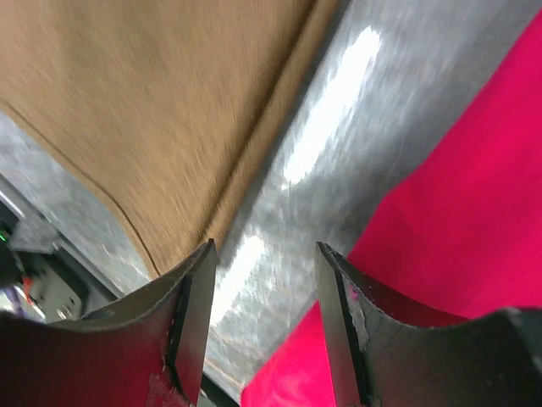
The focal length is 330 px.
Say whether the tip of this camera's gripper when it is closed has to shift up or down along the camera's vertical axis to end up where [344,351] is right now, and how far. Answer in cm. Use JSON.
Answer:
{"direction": "down", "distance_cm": 2.1}

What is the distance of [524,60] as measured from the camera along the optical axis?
0.09 m

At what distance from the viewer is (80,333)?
4.3cm

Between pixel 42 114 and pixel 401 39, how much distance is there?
0.808ft

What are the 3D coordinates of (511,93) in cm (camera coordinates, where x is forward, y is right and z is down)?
(9.1, 6.7, -3.1)

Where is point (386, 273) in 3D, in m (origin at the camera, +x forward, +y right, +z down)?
(0.120, 0.042, 0.025)

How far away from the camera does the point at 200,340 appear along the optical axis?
0.11 metres

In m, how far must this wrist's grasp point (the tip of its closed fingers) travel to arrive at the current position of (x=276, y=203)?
0.03

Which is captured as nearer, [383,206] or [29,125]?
[383,206]

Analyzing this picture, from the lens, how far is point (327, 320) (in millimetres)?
122

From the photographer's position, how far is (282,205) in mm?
165

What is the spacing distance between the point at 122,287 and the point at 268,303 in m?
0.14

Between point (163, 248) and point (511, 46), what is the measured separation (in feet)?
0.67

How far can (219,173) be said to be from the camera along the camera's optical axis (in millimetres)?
176

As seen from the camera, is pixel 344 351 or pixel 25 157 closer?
pixel 344 351

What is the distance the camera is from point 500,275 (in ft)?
0.32

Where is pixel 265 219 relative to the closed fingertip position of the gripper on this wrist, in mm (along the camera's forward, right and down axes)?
(24, 0, -13)

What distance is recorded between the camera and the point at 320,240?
0.528ft

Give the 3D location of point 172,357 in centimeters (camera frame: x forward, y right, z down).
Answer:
(8.1, -2.4, 3.8)

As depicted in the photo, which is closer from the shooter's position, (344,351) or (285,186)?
(344,351)

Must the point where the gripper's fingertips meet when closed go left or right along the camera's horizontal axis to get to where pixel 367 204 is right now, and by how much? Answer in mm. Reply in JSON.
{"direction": "right", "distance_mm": 45}

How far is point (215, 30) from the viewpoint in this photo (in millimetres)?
148

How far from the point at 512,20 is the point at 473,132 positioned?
1.54 inches

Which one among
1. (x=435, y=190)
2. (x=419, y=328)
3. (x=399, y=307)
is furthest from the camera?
(x=435, y=190)

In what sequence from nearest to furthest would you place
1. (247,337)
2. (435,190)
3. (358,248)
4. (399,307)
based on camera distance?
(399,307), (435,190), (358,248), (247,337)

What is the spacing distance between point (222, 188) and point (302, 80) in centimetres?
7.1
